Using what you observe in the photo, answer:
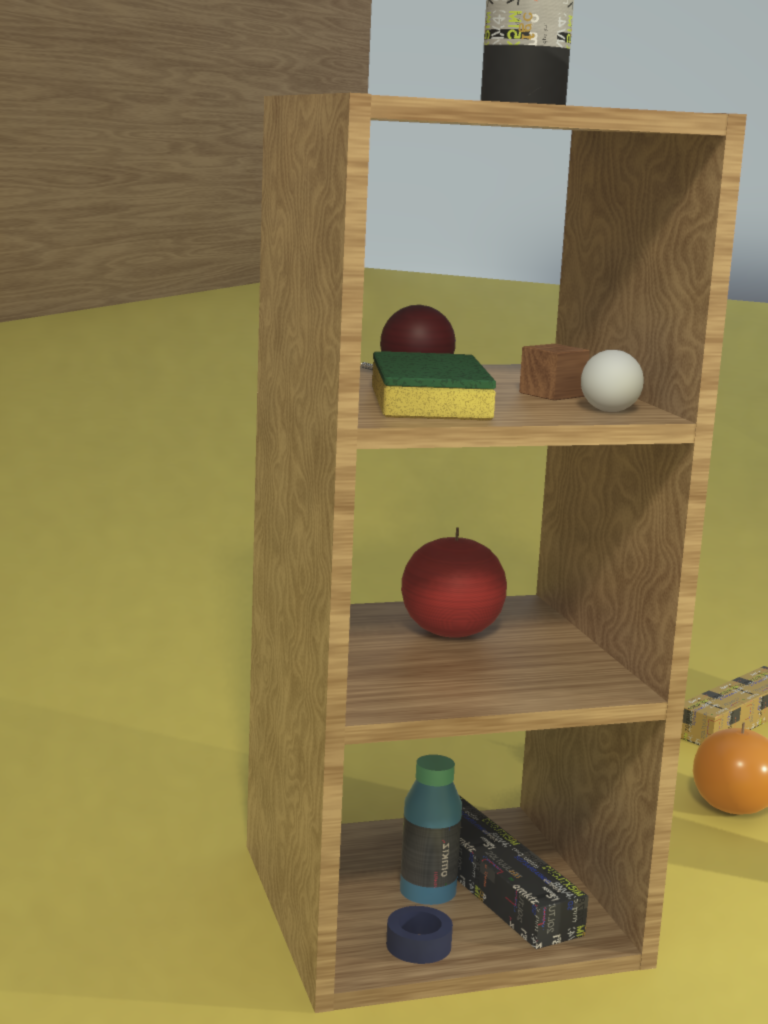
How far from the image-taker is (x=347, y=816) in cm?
129.8

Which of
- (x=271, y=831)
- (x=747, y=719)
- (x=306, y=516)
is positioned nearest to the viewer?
(x=306, y=516)

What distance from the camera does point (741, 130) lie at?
0.93 m

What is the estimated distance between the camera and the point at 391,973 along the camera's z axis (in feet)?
3.40

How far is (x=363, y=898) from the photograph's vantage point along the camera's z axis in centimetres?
113.5

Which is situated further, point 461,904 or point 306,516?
point 461,904

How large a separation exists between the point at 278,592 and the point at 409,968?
28.9 cm

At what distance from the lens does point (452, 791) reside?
1.12 m

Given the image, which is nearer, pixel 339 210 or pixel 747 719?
pixel 339 210

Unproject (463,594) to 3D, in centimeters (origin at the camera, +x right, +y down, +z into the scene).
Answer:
(6.0, 6.3, 109.5)

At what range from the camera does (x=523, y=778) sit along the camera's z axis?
1293 mm

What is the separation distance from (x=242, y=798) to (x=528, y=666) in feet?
1.21

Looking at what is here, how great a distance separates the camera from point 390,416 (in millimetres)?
943

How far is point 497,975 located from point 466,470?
166.1 cm

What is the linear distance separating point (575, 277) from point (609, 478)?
0.17 meters

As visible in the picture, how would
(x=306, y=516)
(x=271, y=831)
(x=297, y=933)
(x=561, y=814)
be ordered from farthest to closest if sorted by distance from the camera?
(x=561, y=814) → (x=271, y=831) → (x=297, y=933) → (x=306, y=516)

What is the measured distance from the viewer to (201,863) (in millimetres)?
1204

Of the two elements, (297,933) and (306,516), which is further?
(297,933)

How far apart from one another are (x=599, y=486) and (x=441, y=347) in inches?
6.77

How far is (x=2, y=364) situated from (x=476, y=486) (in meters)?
1.51

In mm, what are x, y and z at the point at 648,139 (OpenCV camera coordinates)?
(188, -265, 1026)

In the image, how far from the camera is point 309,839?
3.307 ft

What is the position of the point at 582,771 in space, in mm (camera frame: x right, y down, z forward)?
(161, 210, 1169)
